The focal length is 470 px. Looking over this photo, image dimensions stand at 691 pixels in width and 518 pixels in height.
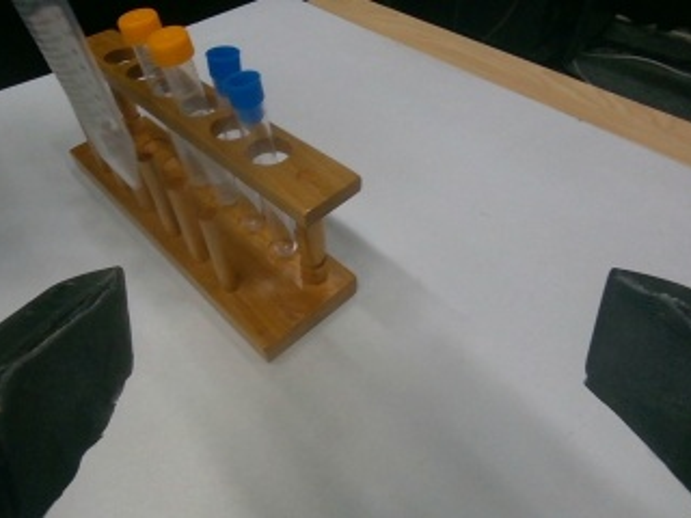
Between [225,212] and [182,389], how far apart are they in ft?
0.379

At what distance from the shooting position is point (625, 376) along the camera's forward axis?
0.268 ft

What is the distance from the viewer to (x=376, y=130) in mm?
384

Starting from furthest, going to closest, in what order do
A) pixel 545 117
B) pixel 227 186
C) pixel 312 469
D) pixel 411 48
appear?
pixel 411 48, pixel 545 117, pixel 227 186, pixel 312 469

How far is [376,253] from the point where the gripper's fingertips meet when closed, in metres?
0.185

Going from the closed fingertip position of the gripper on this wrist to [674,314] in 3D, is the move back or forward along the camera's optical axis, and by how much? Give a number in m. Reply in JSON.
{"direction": "back", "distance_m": 0.040}

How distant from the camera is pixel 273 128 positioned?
0.773 feet

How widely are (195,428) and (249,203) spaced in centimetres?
12.7

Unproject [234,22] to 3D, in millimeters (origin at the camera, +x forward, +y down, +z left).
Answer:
(526, -270, 128)

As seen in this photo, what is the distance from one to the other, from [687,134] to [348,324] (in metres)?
0.355

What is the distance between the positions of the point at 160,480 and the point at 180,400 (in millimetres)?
38

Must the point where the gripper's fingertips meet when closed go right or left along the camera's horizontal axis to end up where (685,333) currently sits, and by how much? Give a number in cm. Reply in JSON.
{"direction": "right", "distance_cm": 4.9}

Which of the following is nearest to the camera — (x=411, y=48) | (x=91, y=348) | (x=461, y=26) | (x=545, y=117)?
(x=91, y=348)

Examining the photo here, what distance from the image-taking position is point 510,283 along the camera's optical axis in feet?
0.924

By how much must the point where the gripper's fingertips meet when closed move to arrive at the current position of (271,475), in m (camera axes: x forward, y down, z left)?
(0.094, 0.090, 0.034)

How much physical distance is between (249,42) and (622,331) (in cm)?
50.1

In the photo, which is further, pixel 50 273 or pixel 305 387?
pixel 50 273

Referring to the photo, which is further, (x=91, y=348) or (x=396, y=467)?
(x=396, y=467)

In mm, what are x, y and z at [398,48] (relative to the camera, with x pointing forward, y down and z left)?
(479, -213, -53)

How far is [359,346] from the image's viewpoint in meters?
0.252

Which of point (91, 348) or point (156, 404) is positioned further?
point (156, 404)

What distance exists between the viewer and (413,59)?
462 mm

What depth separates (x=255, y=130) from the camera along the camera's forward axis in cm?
21.5

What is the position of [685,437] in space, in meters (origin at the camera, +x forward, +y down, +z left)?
(0.072, 0.026, -0.050)

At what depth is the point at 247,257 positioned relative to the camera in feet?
0.892

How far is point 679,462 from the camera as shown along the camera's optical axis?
2.91 inches

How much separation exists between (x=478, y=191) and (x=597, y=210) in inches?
3.01
